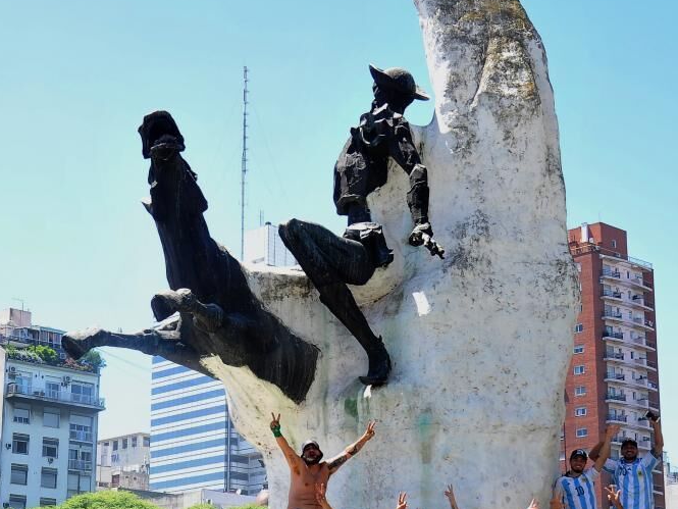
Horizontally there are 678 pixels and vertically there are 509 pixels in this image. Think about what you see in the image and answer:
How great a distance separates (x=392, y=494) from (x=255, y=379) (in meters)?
1.81

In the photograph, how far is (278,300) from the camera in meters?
14.7

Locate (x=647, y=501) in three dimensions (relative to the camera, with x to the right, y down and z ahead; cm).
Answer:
(295, 235, 1374)

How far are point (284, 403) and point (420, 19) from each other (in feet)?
14.3

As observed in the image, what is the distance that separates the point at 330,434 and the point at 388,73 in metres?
3.66

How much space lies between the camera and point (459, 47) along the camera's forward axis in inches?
599

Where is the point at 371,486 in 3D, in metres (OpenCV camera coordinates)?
(0.31, 2.23, 13.96)

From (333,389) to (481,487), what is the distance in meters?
1.85

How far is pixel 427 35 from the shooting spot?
50.9 feet

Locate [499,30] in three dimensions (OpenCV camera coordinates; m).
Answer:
(1.69, -2.36, 15.30)

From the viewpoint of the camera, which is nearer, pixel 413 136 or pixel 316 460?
pixel 316 460

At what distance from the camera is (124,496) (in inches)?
2298

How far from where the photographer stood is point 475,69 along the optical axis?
15.2 metres

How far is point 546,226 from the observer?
14.9 meters

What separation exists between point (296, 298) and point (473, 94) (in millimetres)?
2820

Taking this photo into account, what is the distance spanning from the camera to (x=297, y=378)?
1456cm

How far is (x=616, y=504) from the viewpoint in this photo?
13.3 m

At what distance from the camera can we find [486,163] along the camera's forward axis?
585 inches

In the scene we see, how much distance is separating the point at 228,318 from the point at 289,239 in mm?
956

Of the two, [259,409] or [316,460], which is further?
[259,409]
